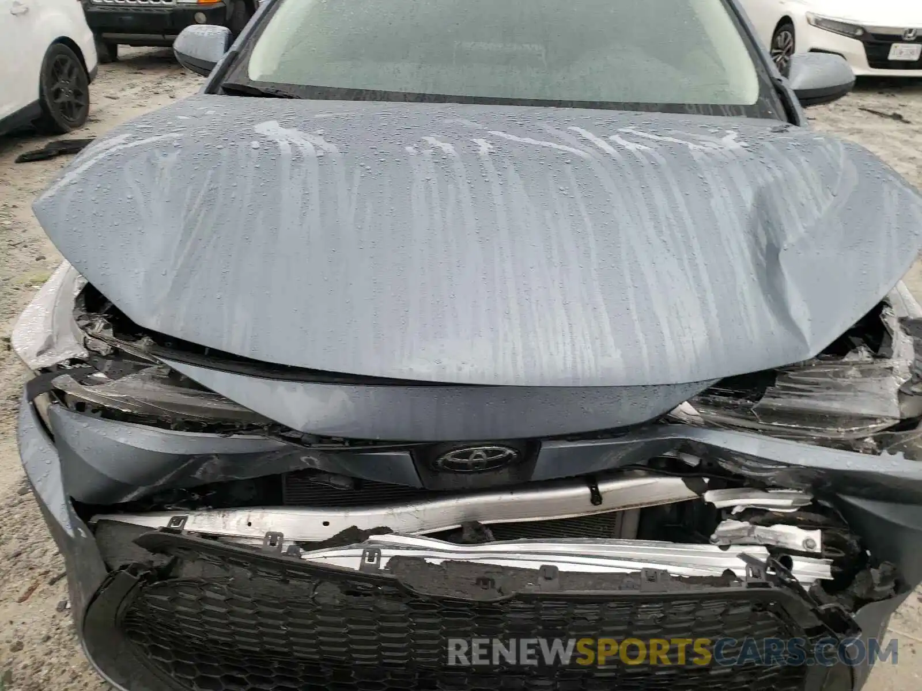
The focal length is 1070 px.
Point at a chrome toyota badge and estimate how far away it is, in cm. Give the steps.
Pixel: (477, 459)
Edge pixels: (433, 463), (520, 454)
Size in the image = √((520 - 433)² + (463 - 454)²) = 87 px
Real size ≈ 15.1 cm
Depth = focal length × real size / size in the image = 1070 × 15.1 / 87 = 185.7 cm
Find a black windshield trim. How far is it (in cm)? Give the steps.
Pixel: (457, 99)
Edge pixels: (221, 87), (752, 106)
Size in the image = √((752 - 221)² + (106 - 87)²) = 531 px
Real size ≈ 129.7 cm
Depth = focal length × real size / size in the image = 1070 × 129.7 / 531 = 261.4 cm
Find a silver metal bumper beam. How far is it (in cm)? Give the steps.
Pixel: (427, 508)
Edge pixels: (90, 521), (694, 494)
Size in the image = √((694 - 90)² + (521 - 494)²) = 605 px
Real size ≈ 105.8 cm
Depth = focal length × real size / size in the image = 1070 × 105.8 / 605 = 187.1 cm
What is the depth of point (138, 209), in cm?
205.2
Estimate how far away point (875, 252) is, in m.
2.02
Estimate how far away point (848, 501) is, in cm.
185.7
